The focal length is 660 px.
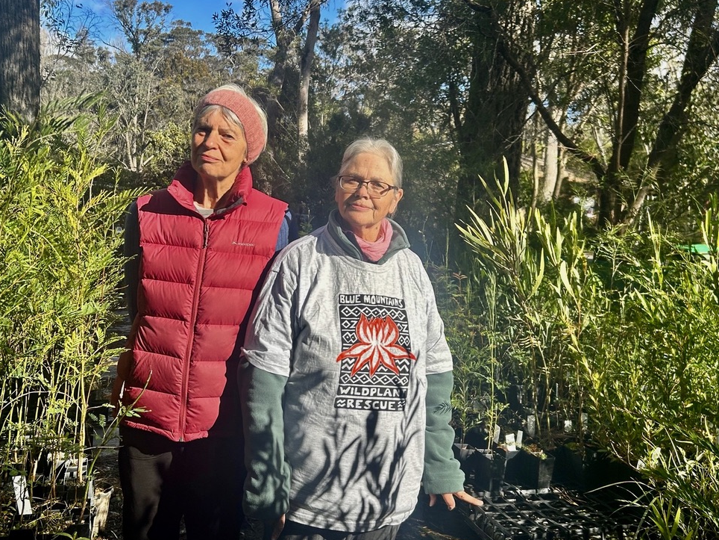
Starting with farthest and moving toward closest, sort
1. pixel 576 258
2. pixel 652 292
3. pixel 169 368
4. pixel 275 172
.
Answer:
pixel 275 172 → pixel 576 258 → pixel 652 292 → pixel 169 368

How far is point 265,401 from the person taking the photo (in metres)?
1.52

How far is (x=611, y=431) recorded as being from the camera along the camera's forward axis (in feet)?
8.12

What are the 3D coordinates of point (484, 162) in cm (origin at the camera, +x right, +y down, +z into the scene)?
(98, -84, 515)

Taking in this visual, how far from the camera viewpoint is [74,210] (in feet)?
6.77

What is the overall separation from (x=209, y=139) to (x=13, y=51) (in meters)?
4.29

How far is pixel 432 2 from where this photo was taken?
17.3 ft

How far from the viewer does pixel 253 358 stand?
1530 millimetres

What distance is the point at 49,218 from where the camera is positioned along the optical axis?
6.96 ft

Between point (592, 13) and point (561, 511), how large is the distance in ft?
11.7

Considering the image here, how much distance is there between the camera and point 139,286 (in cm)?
172

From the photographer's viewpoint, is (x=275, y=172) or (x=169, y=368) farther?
(x=275, y=172)

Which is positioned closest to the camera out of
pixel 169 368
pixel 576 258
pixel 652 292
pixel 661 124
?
pixel 169 368

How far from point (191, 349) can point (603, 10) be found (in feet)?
14.0

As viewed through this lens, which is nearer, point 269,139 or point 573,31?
point 573,31

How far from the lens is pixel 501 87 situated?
520 centimetres

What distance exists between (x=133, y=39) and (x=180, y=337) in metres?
27.7

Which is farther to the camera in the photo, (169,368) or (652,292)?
(652,292)

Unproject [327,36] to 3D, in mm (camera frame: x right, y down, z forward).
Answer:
(-623, -4584, 12902)

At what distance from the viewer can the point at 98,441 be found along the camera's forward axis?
256 cm

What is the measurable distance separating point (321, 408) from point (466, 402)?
1.77 meters

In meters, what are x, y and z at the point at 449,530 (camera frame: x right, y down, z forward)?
(0.40, 1.16, 2.91)

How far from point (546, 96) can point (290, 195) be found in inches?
217
